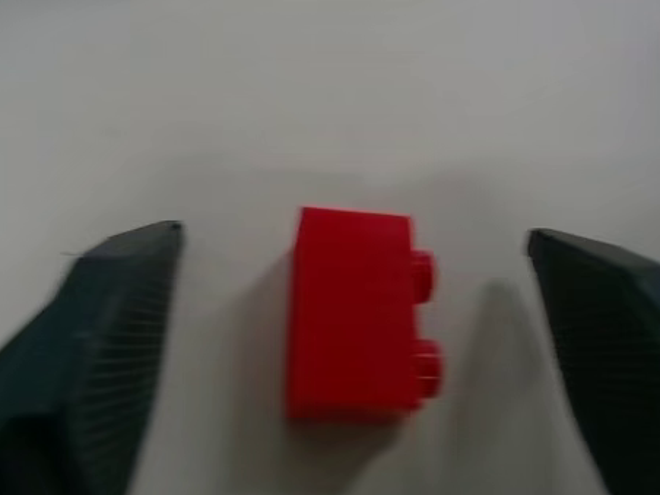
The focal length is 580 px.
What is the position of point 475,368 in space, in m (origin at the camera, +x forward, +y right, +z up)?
(0.099, 0.024, -0.020)

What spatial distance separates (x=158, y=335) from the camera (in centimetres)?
8.4

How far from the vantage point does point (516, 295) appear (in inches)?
4.11

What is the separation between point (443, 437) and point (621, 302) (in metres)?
0.037

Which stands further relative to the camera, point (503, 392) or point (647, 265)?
point (503, 392)

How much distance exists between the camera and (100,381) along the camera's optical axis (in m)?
0.065

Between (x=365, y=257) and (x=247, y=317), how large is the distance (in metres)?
0.024

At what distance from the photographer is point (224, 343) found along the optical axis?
0.320 feet

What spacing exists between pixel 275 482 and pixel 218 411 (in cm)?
1.4

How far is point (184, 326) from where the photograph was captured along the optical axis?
0.098 meters

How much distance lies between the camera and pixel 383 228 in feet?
0.305

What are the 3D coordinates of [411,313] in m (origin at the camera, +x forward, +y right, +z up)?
(0.087, 0.012, -0.010)

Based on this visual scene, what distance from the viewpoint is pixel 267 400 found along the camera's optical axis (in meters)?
0.095

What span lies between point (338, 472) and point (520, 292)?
0.146ft

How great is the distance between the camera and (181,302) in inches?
3.91

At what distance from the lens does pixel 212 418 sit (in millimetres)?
92

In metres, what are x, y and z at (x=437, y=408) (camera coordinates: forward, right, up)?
(0.097, 0.017, -0.026)

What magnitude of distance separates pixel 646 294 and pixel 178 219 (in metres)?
0.075
